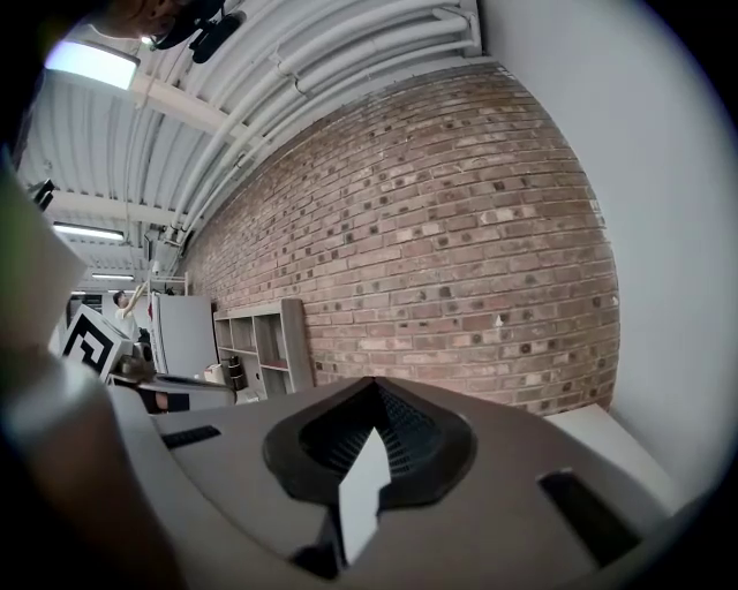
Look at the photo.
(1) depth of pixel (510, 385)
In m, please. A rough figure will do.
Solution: About 0.48 meters from the camera.
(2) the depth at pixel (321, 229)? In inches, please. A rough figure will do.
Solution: I'd estimate 32 inches.
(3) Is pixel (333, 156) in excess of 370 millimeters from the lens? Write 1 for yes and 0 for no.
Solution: 1
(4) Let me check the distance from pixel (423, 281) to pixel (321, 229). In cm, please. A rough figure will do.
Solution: It's about 55 centimeters.
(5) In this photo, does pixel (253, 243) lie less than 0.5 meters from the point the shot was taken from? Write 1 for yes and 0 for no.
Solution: 0
